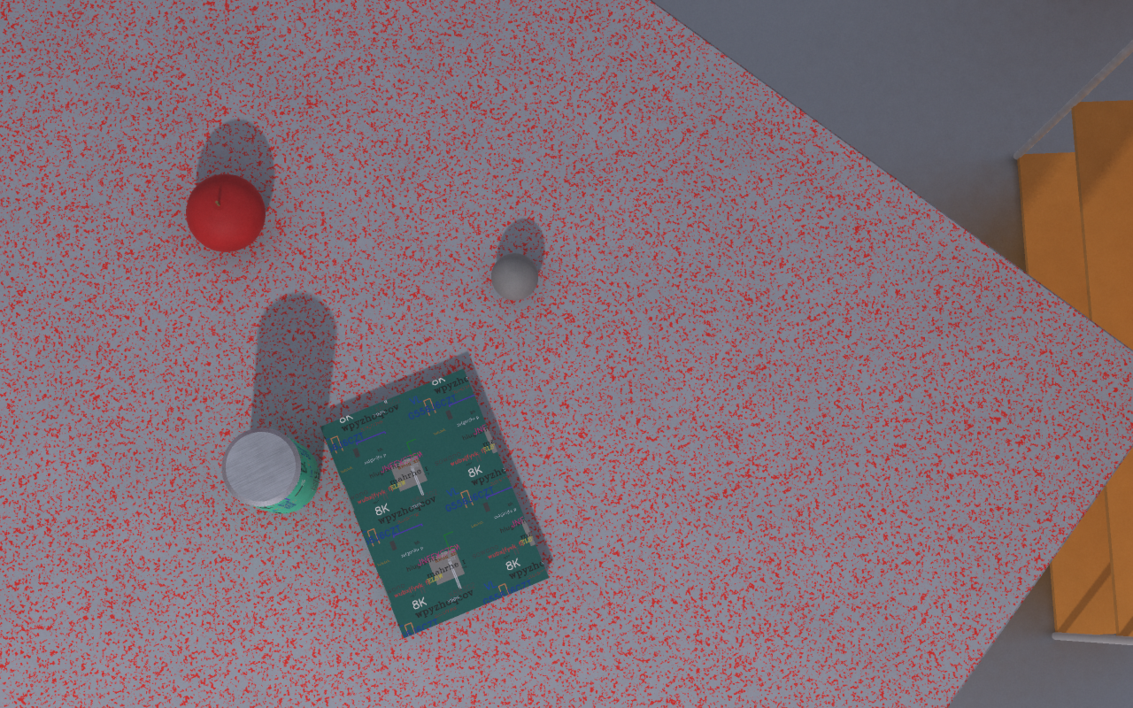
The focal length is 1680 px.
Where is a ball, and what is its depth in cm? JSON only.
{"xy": [514, 276], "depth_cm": 150.1}
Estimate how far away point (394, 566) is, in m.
1.488
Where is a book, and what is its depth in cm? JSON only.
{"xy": [434, 503], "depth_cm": 149.7}
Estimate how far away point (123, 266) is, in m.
1.542
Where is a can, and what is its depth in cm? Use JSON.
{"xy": [270, 471], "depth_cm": 139.4}
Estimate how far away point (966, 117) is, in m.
2.543
